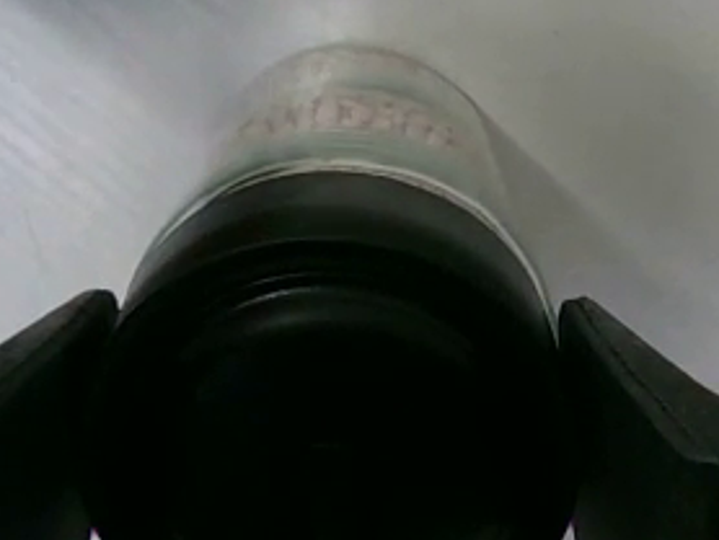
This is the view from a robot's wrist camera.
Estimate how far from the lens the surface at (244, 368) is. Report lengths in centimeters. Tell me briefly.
In this image, the depth of the surface at (244, 368) is roughly 11.5 cm.

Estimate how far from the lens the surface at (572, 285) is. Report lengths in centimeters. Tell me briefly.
In this image, the depth of the surface at (572, 285) is roughly 23.1 cm.

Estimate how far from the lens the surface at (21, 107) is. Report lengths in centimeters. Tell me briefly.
In this image, the depth of the surface at (21, 107) is roughly 21.9 cm.

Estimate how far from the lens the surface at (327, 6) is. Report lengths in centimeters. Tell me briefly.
In this image, the depth of the surface at (327, 6) is roughly 20.8 cm.

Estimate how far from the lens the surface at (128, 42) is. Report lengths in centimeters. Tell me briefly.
In this image, the depth of the surface at (128, 42) is roughly 21.2 cm.

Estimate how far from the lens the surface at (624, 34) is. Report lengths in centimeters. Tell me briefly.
In this image, the depth of the surface at (624, 34) is roughly 20.8 cm.

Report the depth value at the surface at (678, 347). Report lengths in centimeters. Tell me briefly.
The surface at (678, 347) has a depth from the camera of 23.6 cm.

